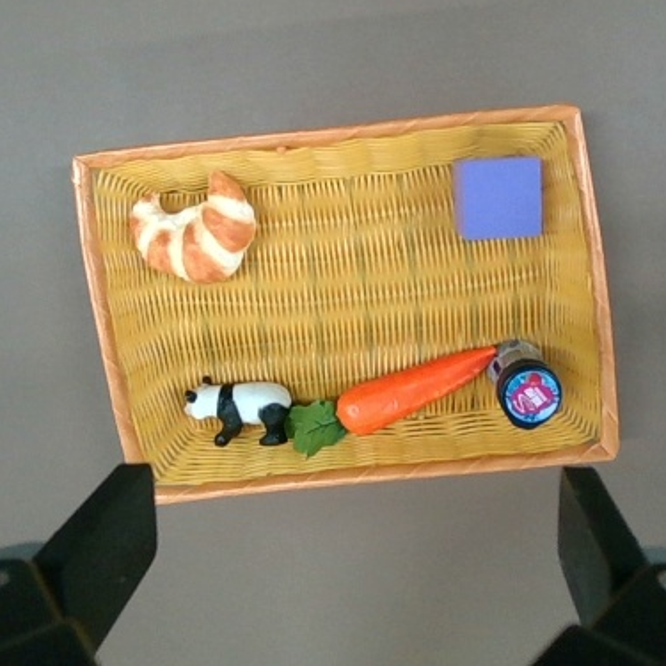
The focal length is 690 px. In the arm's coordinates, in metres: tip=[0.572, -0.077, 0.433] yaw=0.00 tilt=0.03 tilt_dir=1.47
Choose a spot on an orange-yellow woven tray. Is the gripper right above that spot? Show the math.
Orange-yellow woven tray: pixel (361, 276)
Spot straight below the gripper: (387, 290)
Offset right in the image ~ -0.023 m
Offset up in the image ~ 0.013 m
Image right, in the arm's axes = (cos(yaw), sin(yaw)) = (cos(0.00), sin(0.00)) = (1.000, 0.000)
Image up, in the arm's axes = (-sin(yaw), cos(yaw)) = (0.000, 1.000)
Move = offset right * image right + offset up * image up = -0.023 * (1.000, 0.000) + 0.013 * (0.000, 1.000) = (-0.023, 0.013) m
New position = tip + move = (0.572, -0.077) + (-0.023, 0.013) = (0.549, -0.064) m
Length of the move = sqrt((-0.023)**2 + 0.013**2) = 0.026 m
Lined up (within 0.02 m)? 0.026 >= 0.02, so no
